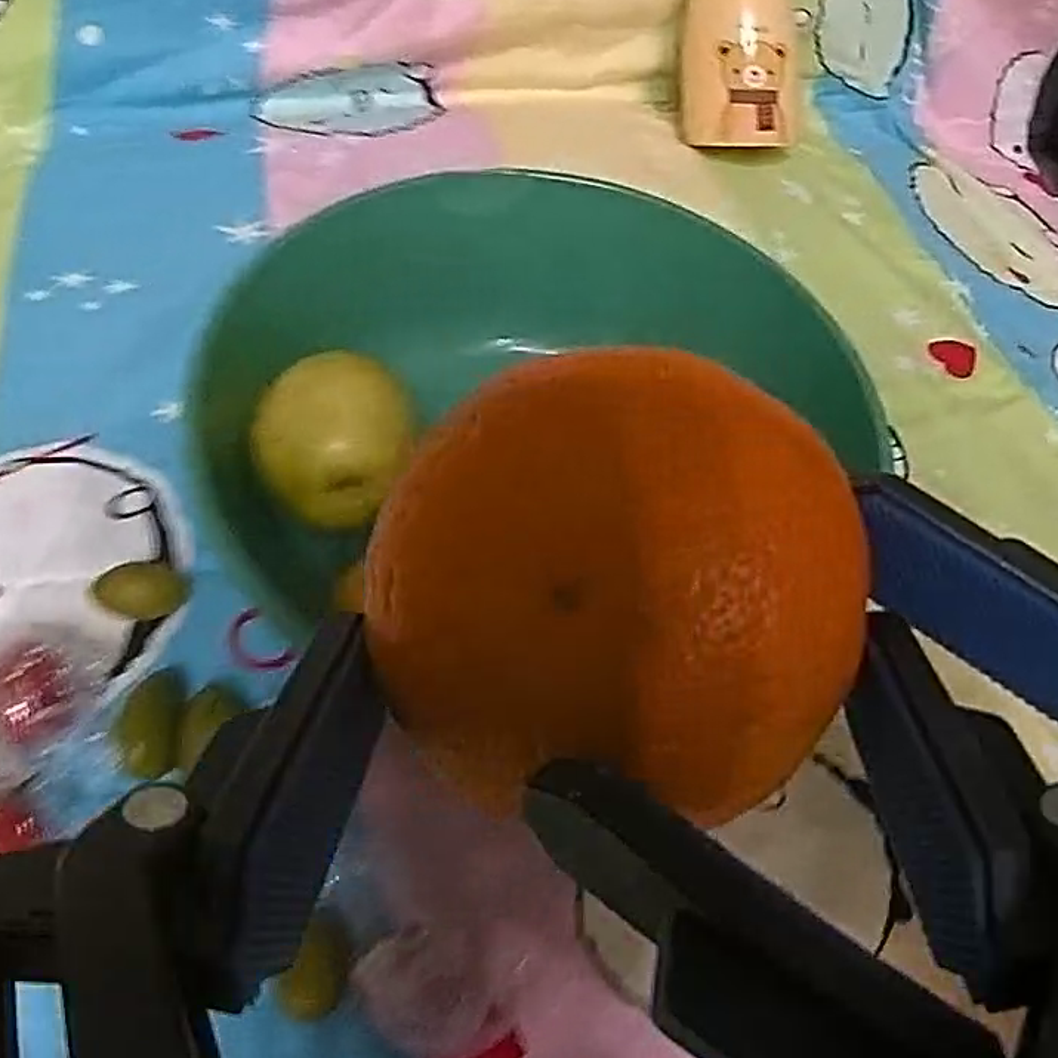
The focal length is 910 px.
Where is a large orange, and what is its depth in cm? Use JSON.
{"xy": [619, 563], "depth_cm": 9.4}
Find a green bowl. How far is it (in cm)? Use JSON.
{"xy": [455, 275], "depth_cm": 32.6}
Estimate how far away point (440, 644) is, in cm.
9.7
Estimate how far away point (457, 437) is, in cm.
10.5
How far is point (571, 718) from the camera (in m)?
0.093
